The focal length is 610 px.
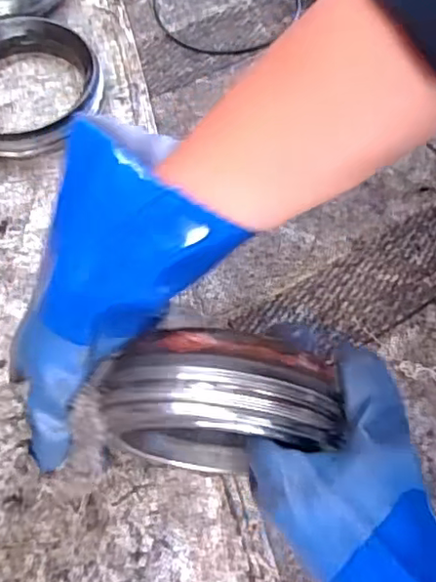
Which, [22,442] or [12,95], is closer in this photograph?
[22,442]

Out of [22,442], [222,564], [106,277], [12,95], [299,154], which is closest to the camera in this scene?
[299,154]

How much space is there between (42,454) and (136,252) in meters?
0.14

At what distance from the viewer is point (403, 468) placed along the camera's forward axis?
1.088ft

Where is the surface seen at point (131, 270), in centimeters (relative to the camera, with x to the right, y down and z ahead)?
(-4.8, -1.2, 32.9)

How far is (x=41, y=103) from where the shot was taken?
0.58 metres

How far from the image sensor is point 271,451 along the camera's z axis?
0.34 m

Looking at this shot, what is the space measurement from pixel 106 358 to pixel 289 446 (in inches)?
4.51

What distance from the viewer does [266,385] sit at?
336 mm

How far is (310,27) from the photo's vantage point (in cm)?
26.1

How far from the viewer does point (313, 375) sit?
35.5 centimetres

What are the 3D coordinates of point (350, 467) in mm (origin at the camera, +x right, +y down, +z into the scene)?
(67, 88, 333)

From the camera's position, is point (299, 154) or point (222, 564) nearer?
point (299, 154)

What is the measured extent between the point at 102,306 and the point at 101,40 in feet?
1.31

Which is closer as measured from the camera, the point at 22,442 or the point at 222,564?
the point at 22,442

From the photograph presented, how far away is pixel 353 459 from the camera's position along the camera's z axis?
0.34 meters

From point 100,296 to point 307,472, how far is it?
0.467 ft

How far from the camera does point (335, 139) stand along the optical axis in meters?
0.28

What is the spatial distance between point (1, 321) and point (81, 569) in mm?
190

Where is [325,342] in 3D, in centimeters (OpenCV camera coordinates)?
(8.6, 3.9, 51.3)

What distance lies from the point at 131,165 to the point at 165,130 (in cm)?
29.7

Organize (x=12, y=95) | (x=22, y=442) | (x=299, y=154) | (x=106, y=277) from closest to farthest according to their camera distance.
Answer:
1. (x=299, y=154)
2. (x=106, y=277)
3. (x=22, y=442)
4. (x=12, y=95)

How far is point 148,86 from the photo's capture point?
1.969ft
